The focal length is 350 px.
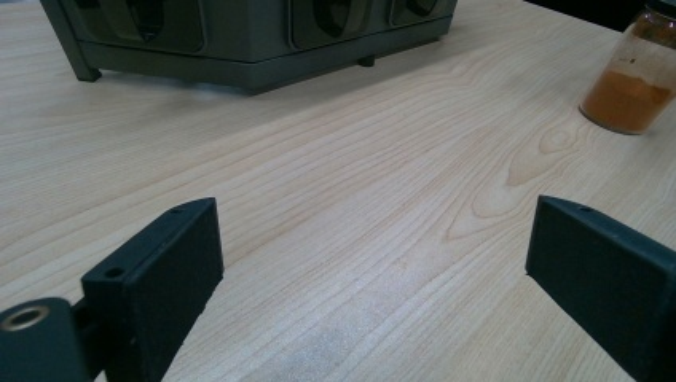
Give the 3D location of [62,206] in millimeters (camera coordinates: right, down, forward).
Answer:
(-142, 8, 177)

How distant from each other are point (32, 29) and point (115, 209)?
27.2 centimetres

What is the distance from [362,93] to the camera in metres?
0.296

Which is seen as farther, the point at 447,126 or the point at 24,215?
the point at 447,126

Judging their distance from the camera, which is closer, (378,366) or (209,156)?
(378,366)

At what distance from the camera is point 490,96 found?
1.028ft

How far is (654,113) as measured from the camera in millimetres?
273

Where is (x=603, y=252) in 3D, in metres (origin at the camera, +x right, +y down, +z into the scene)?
(0.060, 0.014, 0.077)

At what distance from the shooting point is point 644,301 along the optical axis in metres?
0.068

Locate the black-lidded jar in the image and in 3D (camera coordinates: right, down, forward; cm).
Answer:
(638, 75), at (23.0, -8.8, 26.1)

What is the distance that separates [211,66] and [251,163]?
88mm

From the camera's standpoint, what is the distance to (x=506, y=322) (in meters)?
0.156

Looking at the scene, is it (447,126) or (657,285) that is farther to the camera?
(447,126)

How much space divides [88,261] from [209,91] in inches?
6.35

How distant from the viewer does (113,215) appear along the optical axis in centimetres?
17.6

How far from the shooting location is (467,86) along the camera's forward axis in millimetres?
323

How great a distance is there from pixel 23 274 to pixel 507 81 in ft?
1.273

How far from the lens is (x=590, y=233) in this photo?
0.080 m

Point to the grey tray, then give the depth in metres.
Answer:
(257, 35), 0.235 metres
